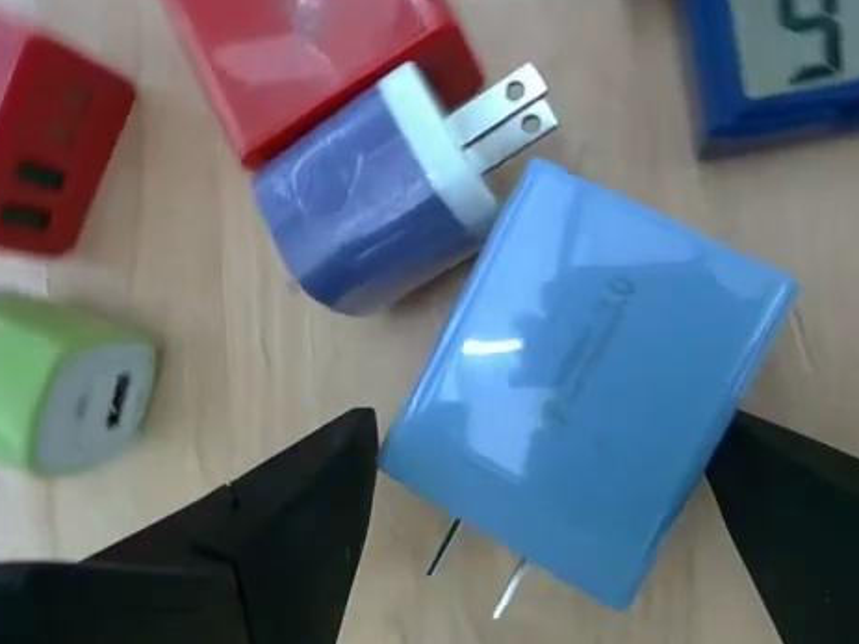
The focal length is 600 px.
Prompt: Is it true or false that the green charger block at (19,379) lies on the side of the small metal prong at (501,605) opposite the right?
a: true
b: false
Response: a

Prompt: From the camera's perspective, is 'to the right of the green charger block at (19,379)' a wrong description of where the small metal prong at (501,605) is?
a: yes
b: no
Response: b

